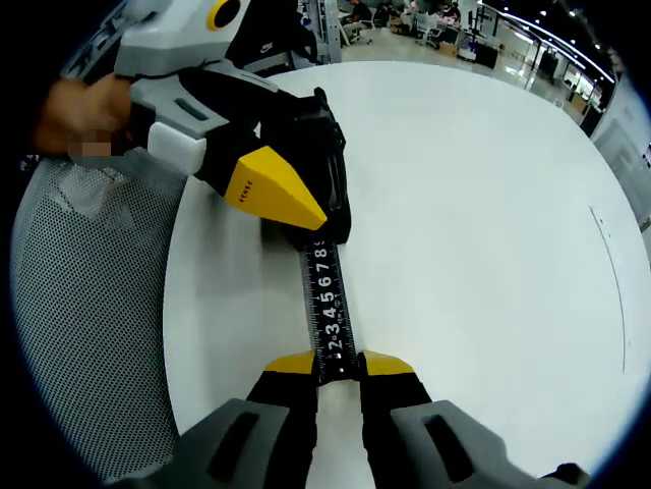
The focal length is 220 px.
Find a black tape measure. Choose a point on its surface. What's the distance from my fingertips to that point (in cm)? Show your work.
Where the fingertips would meet: at (339, 350), depth ≈ 12.5 cm
Black tape measure: at (333, 341), depth ≈ 11.4 cm
Ahead = object depth - fingertip depth = 11.4 - 12.5 = -1.1 cm
Right of the fingertips ≈ -0.4 cm
Down from the fingertips ≈ -1.1 cm
Straight-line distance = √(ahead² + right² + down²) = √((-1.1)² + (-0.4)² + (-1.1)²) = 1.6 cm
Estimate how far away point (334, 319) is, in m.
0.119
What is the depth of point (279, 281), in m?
0.150
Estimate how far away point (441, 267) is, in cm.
14.3
